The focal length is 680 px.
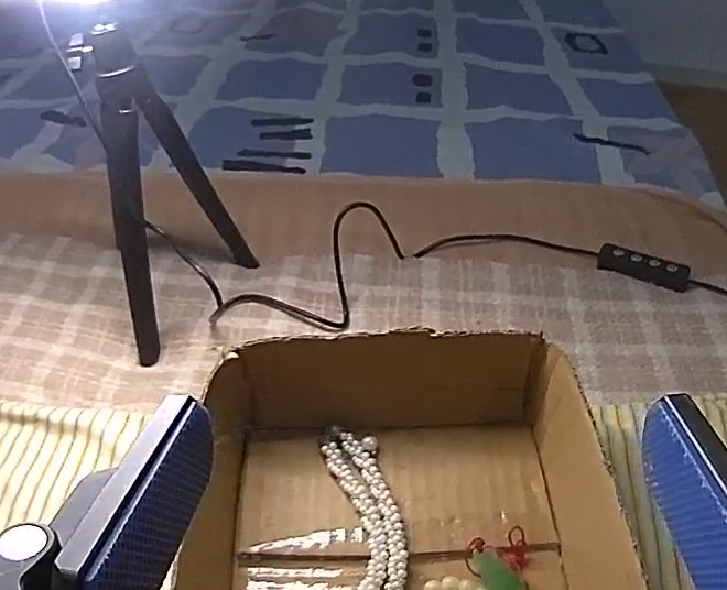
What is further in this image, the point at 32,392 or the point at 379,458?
the point at 32,392

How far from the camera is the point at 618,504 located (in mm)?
256

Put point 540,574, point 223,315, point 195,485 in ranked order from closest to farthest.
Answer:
point 195,485 < point 540,574 < point 223,315

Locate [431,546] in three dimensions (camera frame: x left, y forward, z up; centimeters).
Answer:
(-3.0, 30.7, -12.0)

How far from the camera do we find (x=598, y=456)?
0.276 meters

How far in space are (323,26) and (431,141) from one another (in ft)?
1.222

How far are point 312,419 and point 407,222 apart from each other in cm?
21.3

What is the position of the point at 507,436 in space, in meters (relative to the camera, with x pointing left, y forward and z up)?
(-0.076, 0.354, -0.077)

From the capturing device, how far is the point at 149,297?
414mm

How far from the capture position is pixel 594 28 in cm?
95.6

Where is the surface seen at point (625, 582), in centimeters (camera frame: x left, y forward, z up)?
(-10.1, 24.1, -11.8)

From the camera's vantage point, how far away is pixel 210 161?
0.627 m

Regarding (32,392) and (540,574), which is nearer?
(540,574)

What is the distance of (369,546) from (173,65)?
684 millimetres

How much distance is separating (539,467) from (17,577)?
0.987 ft

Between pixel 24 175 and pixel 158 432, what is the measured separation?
56.5 cm

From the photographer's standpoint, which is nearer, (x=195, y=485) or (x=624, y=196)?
(x=195, y=485)

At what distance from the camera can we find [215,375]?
1.031 ft

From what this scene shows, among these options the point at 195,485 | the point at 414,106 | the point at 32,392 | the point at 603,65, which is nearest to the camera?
the point at 195,485

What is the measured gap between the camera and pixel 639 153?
0.634 metres

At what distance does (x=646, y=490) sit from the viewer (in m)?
0.325

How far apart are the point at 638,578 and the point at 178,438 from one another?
201 millimetres

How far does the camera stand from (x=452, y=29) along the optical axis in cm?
91.4
